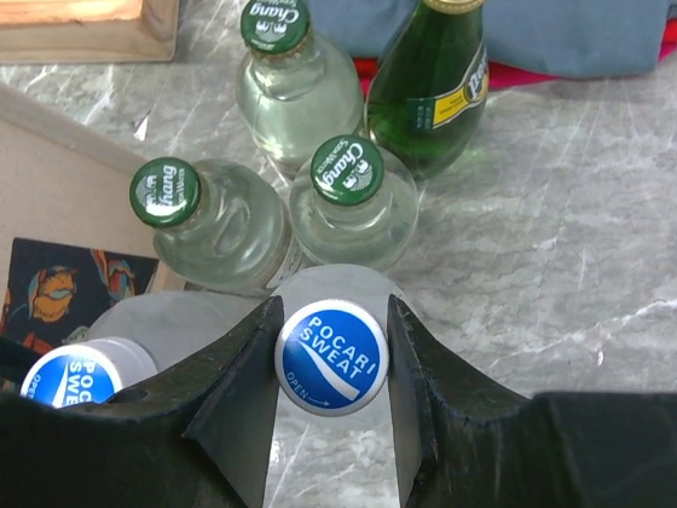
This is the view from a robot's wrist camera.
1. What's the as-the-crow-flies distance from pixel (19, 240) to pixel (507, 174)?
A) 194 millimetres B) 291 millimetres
B
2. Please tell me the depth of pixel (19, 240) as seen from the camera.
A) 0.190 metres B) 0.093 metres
A
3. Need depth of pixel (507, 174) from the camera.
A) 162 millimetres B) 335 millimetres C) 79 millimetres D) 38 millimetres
B
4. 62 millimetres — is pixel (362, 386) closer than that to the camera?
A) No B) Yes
A
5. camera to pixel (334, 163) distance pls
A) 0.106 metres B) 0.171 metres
B
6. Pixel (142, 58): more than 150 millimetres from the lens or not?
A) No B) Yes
B
